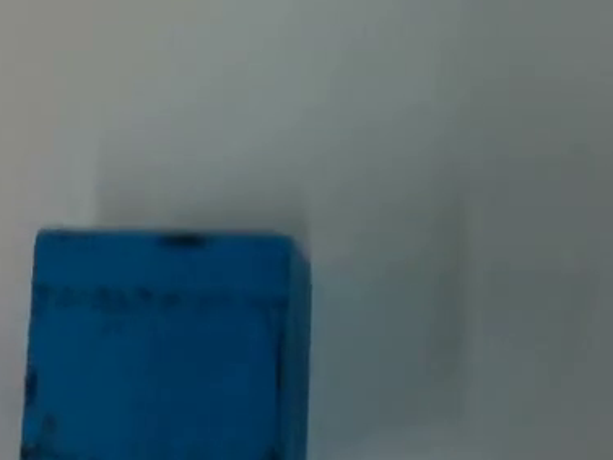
<question>What's the 3D distance pixel 239,390 to pixel 91,12? Use mm.</question>
<answer>121 mm</answer>
<question>For pixel 472,208 and pixel 239,390, whose distance to the camera is larger?</question>
<answer>pixel 472,208</answer>
<question>What's the camera's distance to pixel 91,12? Use mm.</question>
<answer>258 mm</answer>
<question>Between pixel 21,28 and pixel 358,114, how far is it? Use mm.</question>
<answer>89 mm</answer>
